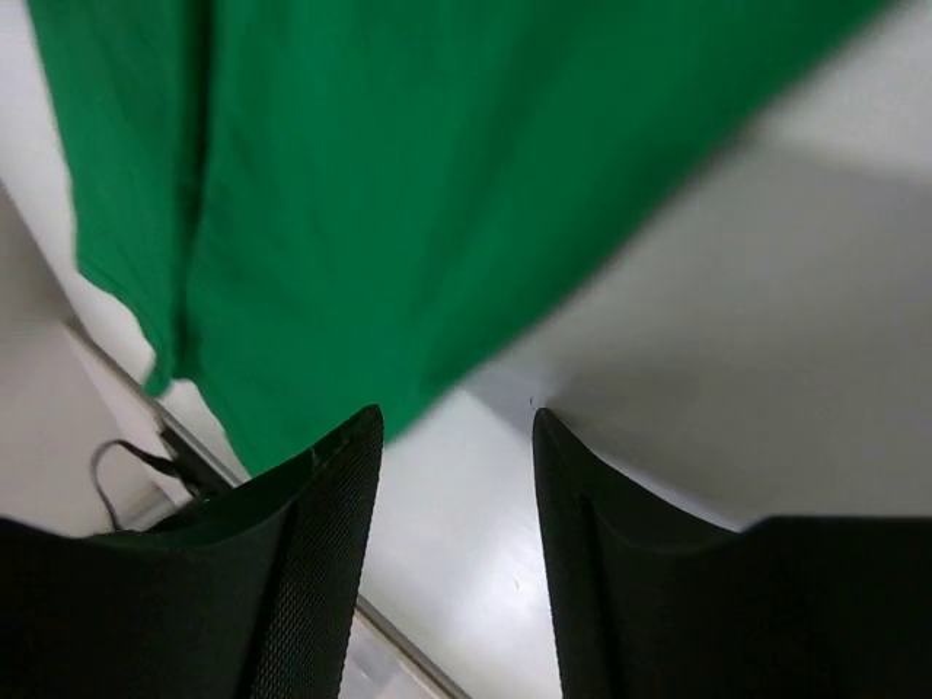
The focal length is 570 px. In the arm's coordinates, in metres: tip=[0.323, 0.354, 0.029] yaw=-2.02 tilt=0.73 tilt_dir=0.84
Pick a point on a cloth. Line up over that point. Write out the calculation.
Cloth: pixel (338, 195)
Going straight down, the gripper lands at: (489, 392)
Gap right in the image ≈ -0.049 m
Gap up in the image ≈ 0.044 m
Image right, in the arm's axes = (cos(yaw), sin(yaw)) = (cos(-2.02), sin(-2.02)) = (-0.434, -0.901)
Image up, in the arm's axes = (-sin(yaw), cos(yaw)) = (0.901, -0.434)
Move = gap right · image right + gap up · image up = -0.049 · (-0.434, -0.901) + 0.044 · (0.901, -0.434) = (0.061, 0.025) m
Goal = tip + move = (0.323, 0.354) + (0.061, 0.025) = (0.384, 0.379) m
Length of the move = √(0.061² + 0.025²) = 0.066 m
Lined up before moving (within 0.02 m)? 0.066 ≥ 0.02, so no
